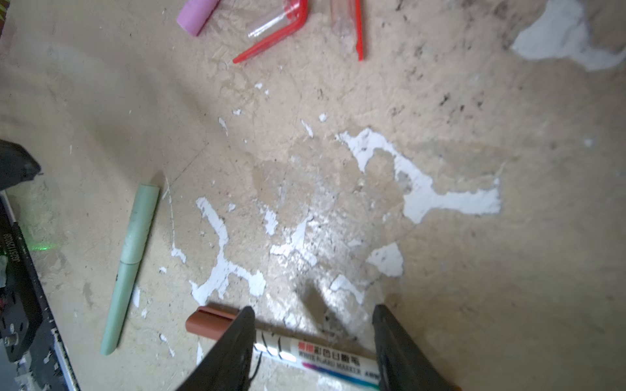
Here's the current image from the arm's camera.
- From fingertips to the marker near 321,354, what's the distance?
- 1 inch
